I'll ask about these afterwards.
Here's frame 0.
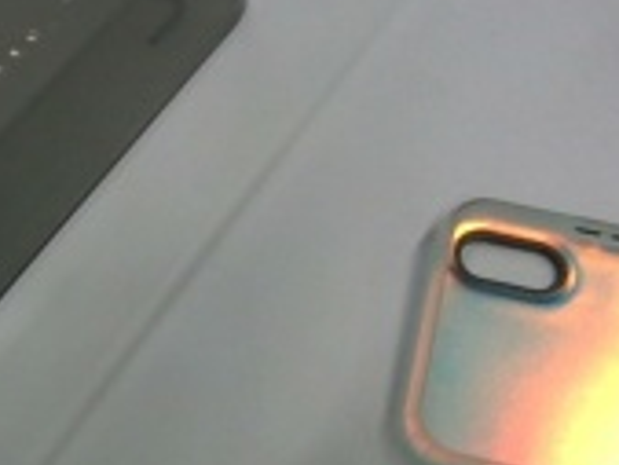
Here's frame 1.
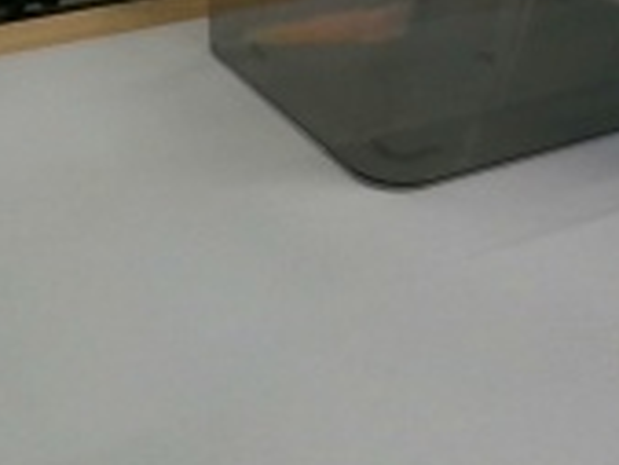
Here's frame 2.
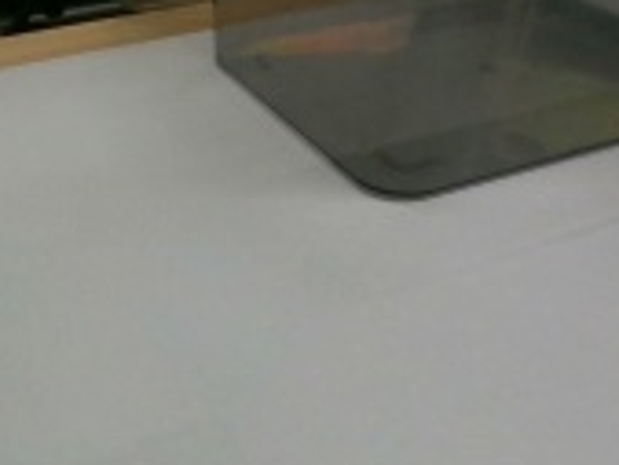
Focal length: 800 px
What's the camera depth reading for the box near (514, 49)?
289 mm.
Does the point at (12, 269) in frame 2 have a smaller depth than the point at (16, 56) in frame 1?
Yes.
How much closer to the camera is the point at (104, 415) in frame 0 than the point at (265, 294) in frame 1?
53 mm.
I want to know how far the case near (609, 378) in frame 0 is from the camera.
207 mm.
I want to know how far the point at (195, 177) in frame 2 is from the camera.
315 mm.
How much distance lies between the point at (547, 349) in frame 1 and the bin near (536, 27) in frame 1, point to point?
116 mm.
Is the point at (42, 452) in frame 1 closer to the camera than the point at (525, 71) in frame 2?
Yes.
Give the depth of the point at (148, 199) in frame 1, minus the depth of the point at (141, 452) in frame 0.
99 mm.
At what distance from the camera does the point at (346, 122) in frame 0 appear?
249 mm.
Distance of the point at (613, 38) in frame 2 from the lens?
311 mm.
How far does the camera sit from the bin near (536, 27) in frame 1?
288 mm.
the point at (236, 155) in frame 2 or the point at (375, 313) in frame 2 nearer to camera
The point at (375, 313) in frame 2.
